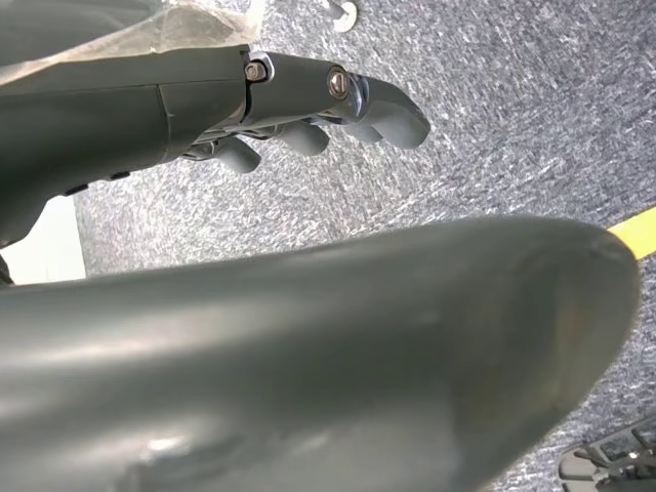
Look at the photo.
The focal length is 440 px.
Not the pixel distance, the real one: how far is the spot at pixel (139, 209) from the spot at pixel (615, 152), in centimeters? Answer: 125.0 cm
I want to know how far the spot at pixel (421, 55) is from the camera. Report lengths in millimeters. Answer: 708 mm
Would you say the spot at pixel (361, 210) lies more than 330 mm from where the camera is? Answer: Yes
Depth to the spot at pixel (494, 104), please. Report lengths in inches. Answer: 24.8 in
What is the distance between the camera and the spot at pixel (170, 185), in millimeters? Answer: 1251 mm
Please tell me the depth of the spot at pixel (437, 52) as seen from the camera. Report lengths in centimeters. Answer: 69.0 cm
